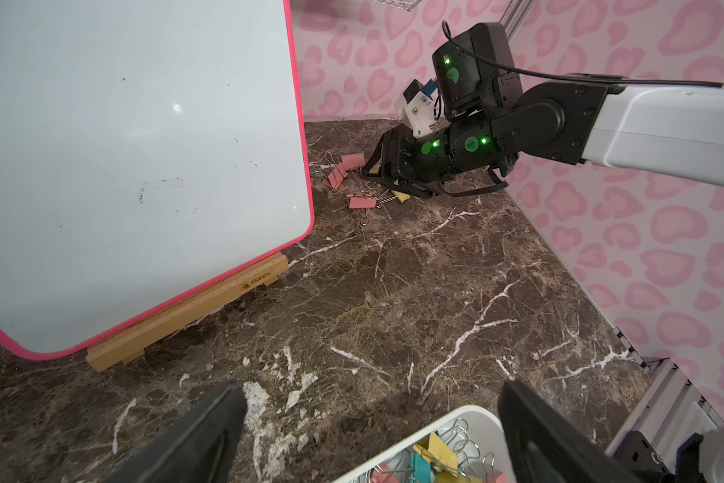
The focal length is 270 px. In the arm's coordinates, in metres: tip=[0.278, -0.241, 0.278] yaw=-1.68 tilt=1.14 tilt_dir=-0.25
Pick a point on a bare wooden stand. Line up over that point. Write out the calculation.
Bare wooden stand: pixel (122, 347)
Where the gripper would land: (300, 439)
Error right in the image ≈ -0.172 m
Error up in the image ≈ 0.059 m
Image right, in the arm's axes = (cos(yaw), sin(yaw)) = (cos(-1.68), sin(-1.68)) = (-0.109, -0.994)
Image up, in the arm's axes = (-sin(yaw), cos(yaw)) = (0.994, -0.109)
Move = error right · image right + error up · image up = -0.172 · (-0.109, -0.994) + 0.059 · (0.994, -0.109) = (0.077, 0.165) m
Target = tip + move = (0.278, -0.241) + (0.077, 0.165) = (0.355, -0.076) m
Length of the move = √(0.077² + 0.165²) = 0.182 m
Lined up before the move (within 0.02 m)? 0.182 ≥ 0.02, so no
